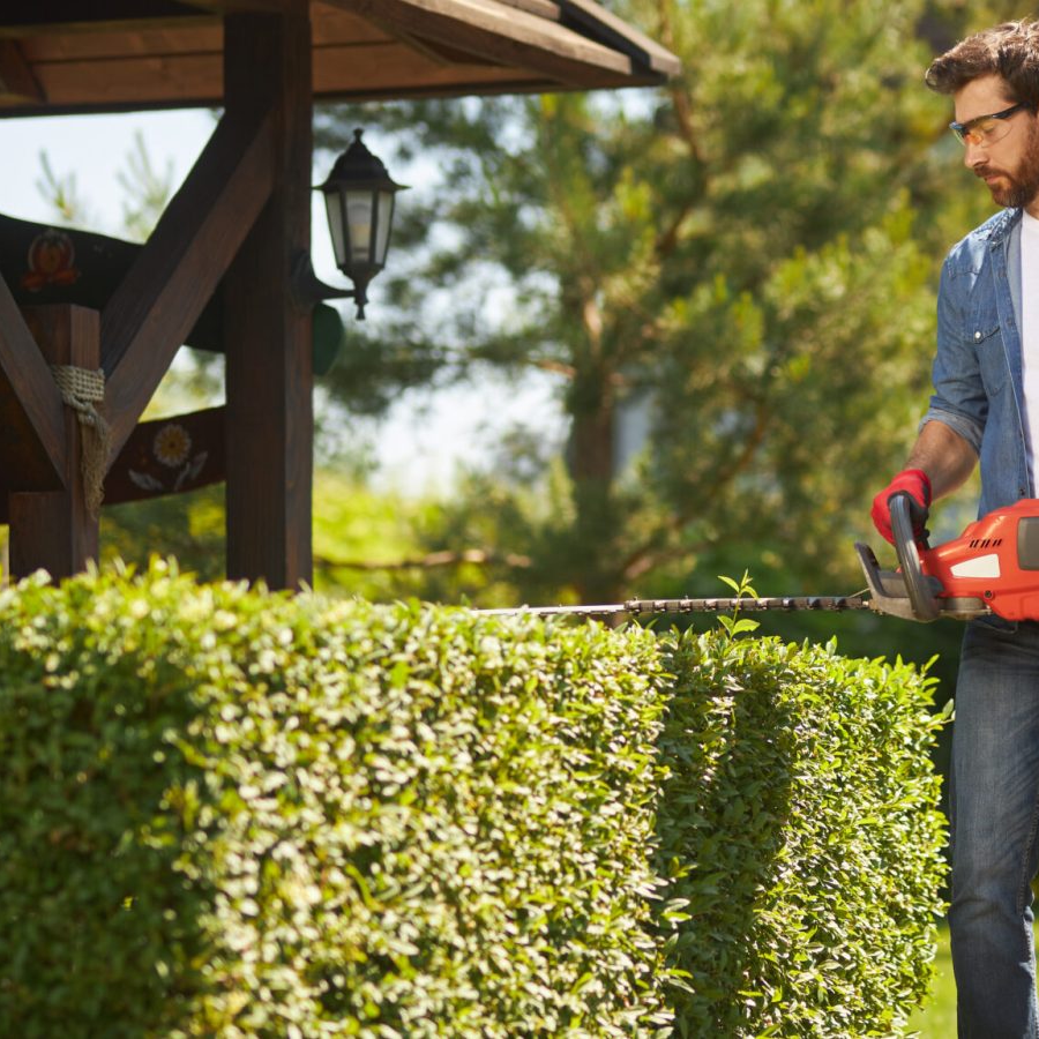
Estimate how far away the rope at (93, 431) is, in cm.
602.0
